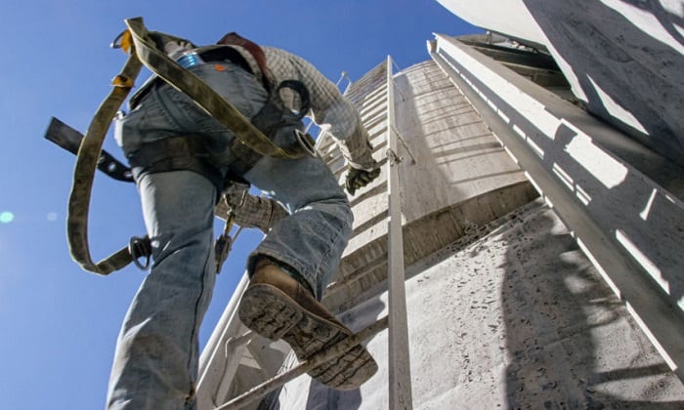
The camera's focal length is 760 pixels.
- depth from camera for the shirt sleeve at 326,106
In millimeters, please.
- 2144 mm
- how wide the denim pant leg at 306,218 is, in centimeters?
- 25 cm
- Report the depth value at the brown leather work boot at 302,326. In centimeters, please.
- 149 cm
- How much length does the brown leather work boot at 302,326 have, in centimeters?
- 30 cm
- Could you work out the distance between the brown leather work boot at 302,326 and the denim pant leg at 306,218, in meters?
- 0.28 m
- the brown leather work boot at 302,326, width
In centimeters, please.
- 10 cm
